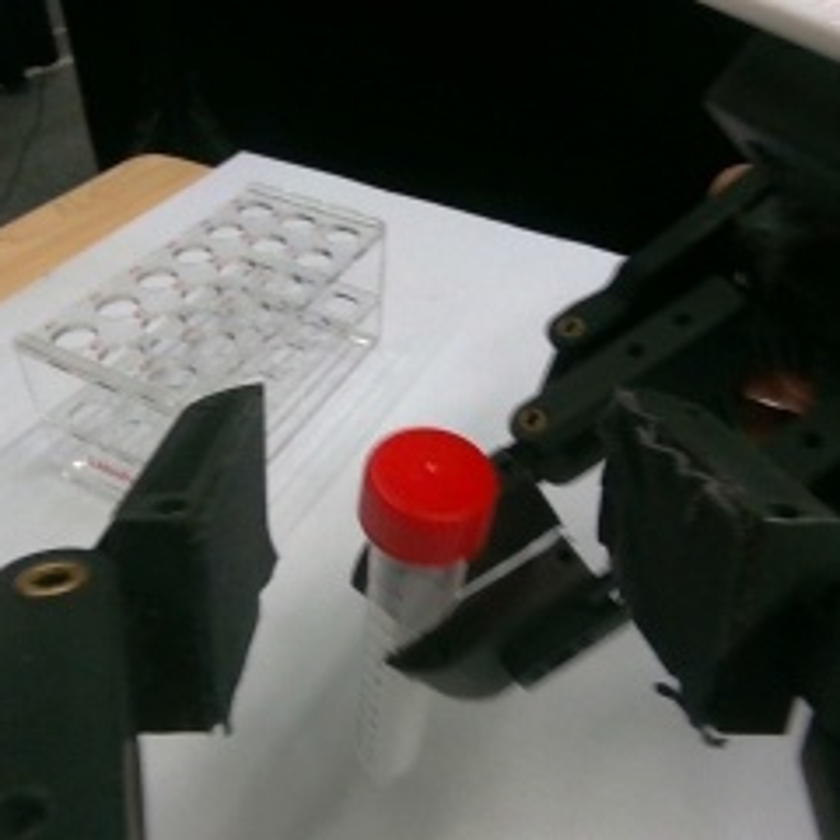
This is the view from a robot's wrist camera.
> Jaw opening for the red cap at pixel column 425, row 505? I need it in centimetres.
I'd estimate 1.9cm.
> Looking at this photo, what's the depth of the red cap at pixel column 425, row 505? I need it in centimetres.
Somewhere near 11.5cm.
